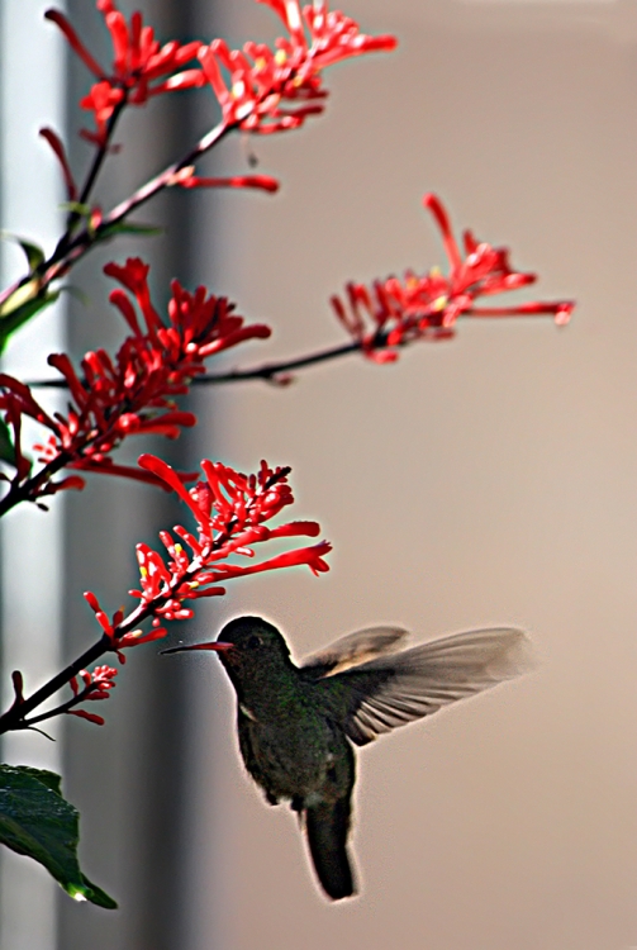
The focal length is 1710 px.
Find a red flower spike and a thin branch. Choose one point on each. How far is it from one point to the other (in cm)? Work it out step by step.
Red flower spike: pixel (435, 295), depth ≈ 44.8 cm
Thin branch: pixel (239, 376), depth ≈ 47.8 cm
Difference in the image plane ≈ 5.6 cm
Depth difference = 47.8 - 44.8 = 3.0 cm
Straight-line distance = sqrt(difference in the image plane^2 + depth difference^2) = sqrt(5.6^2 + 3.0^2) = 6.4 cm
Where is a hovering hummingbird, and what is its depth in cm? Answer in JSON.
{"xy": [342, 713], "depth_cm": 48.0}
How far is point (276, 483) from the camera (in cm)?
37.8
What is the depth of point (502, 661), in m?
0.47
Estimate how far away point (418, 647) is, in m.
0.47
